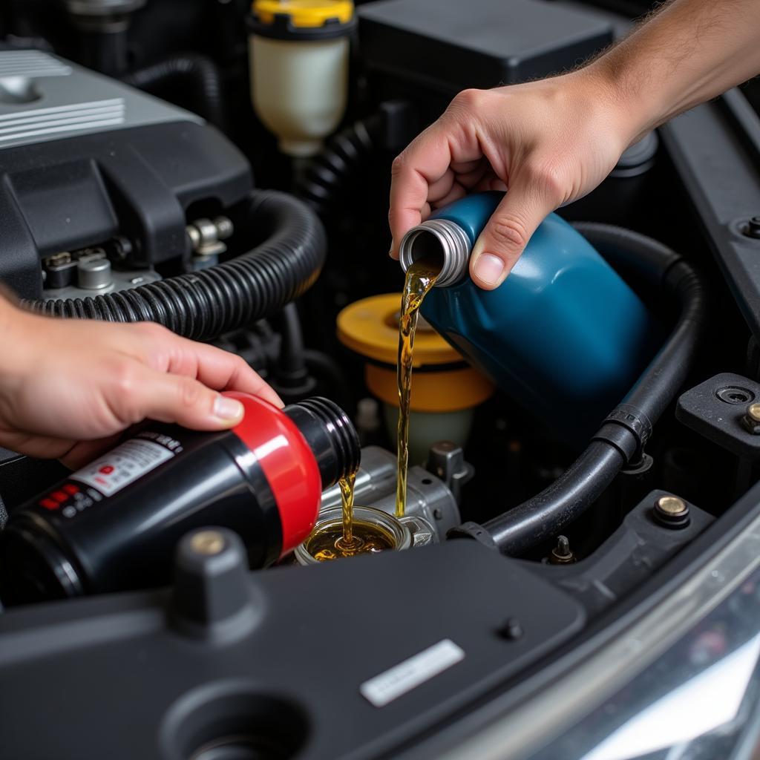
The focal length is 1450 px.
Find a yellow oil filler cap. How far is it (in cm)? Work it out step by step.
Location: (429, 358)
Edge pixels: (341, 312), (477, 405)
Span in pixels = √((477 - 341)² + (405 - 312)²) = 165 px
Actual span ≈ 9.1 cm
Depth = focal length · actual span / span in pixels = 1450 · 9.1 / 165 = 80.0 cm
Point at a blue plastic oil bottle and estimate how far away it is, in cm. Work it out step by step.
Location: (537, 318)
Edge pixels: (423, 222), (626, 390)
Span in pixels = √((626 - 423)² + (390 - 222)²) = 264 px
Actual span ≈ 12.8 cm
Depth = focal length · actual span / span in pixels = 1450 · 12.8 / 264 = 70.3 cm
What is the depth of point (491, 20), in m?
0.928
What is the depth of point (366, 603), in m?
0.521
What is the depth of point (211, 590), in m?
0.495
